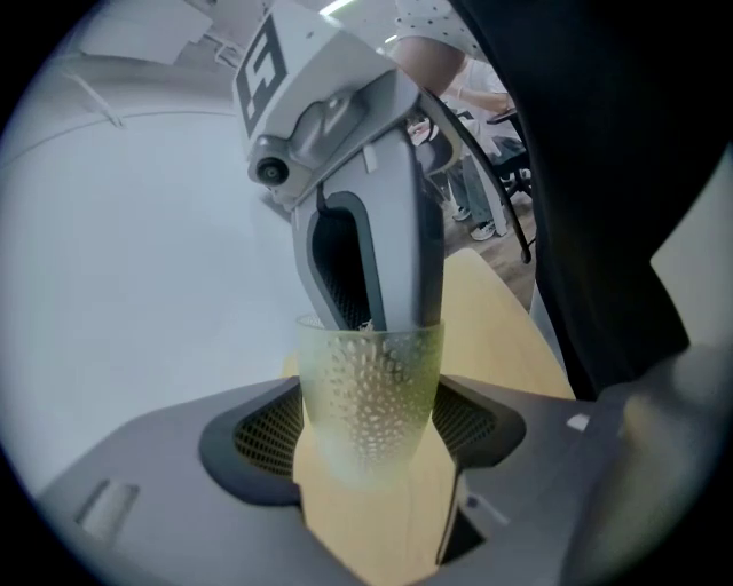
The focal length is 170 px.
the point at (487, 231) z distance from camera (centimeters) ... 103.4
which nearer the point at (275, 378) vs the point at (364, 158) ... point at (364, 158)
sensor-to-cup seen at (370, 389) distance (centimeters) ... 4.7
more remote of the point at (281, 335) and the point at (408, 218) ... point at (281, 335)
